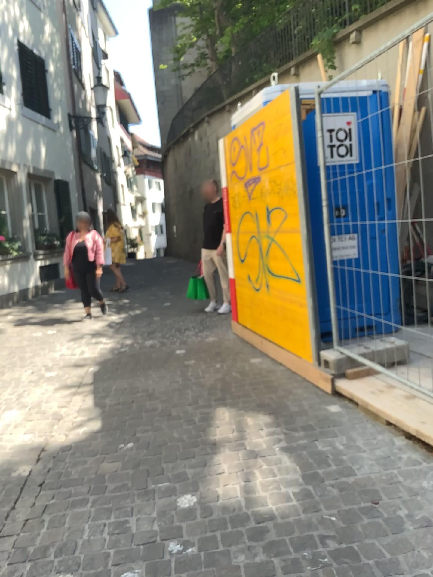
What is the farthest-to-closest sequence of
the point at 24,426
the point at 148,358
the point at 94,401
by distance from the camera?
the point at 148,358 → the point at 94,401 → the point at 24,426

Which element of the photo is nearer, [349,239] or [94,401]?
[94,401]

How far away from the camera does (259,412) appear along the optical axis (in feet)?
10.5

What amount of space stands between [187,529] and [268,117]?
3045 millimetres

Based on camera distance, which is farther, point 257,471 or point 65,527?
point 257,471

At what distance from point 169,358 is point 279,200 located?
186 cm

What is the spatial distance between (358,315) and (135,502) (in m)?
2.84

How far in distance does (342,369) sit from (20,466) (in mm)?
2190

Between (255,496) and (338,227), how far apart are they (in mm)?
2710

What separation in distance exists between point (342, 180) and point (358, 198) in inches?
8.6

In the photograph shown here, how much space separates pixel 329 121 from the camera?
13.8 feet

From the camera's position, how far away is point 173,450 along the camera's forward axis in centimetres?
279

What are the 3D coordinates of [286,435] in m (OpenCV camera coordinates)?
(0.41, 0.87, 2.83)

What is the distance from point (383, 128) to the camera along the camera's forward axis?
4.28m

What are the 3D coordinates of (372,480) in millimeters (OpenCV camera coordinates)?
(729, 911, 2271)

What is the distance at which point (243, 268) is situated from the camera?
4.91 m

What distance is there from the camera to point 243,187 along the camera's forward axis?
4.62 meters

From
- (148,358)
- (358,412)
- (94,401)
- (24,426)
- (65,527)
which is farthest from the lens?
(148,358)

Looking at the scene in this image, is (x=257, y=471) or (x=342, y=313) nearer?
(x=257, y=471)

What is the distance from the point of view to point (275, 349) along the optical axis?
4328mm

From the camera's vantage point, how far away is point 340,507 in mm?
2094

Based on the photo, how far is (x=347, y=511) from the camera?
206cm

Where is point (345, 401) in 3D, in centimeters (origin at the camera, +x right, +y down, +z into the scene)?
(86, 77, 323)
